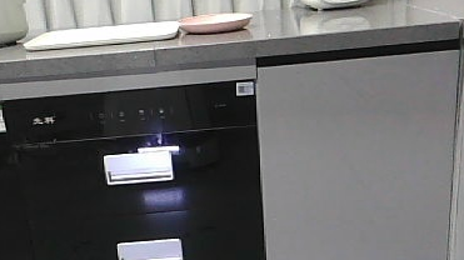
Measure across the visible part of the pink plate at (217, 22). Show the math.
Real size: about 17.1 cm
Endpoints: (180, 25), (249, 21)
Apparent size = sqrt((249 - 180)^2 + (25 - 21)^2) = 69 px
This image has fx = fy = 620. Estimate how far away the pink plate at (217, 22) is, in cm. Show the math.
Depth = focal length * real size / apparent size = 620 * 17.1 / 69 = 153.7 cm
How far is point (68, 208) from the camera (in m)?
1.546
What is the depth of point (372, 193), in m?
1.534
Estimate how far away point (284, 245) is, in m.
1.591
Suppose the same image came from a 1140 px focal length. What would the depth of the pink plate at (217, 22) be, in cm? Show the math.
Depth = focal length * real size / apparent size = 1140 * 17.1 / 69 = 282.5 cm
